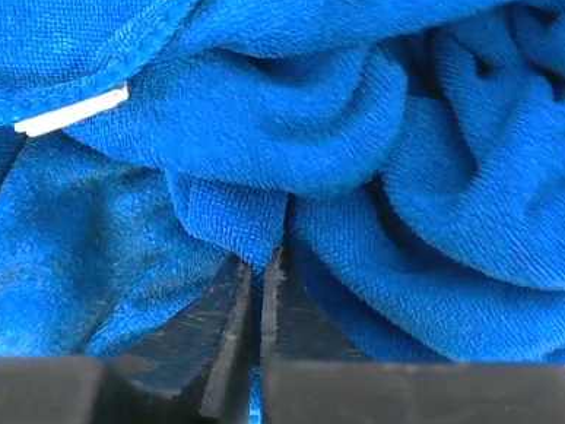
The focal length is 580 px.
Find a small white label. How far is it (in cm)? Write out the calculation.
Location: (53, 120)
Edge pixels: (19, 132), (128, 94)
Size in pixels = sqrt((128 - 19)**2 + (132 - 94)**2) = 115 px
Actual size ~ 2.5 cm
Distance = focal length * actual size / size in pixels = 580 * 2.5 / 115 = 12.6 cm
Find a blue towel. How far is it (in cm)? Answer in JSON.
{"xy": [367, 108], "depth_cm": 11.8}
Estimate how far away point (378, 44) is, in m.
0.123
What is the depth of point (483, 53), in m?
0.132
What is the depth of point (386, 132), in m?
0.119
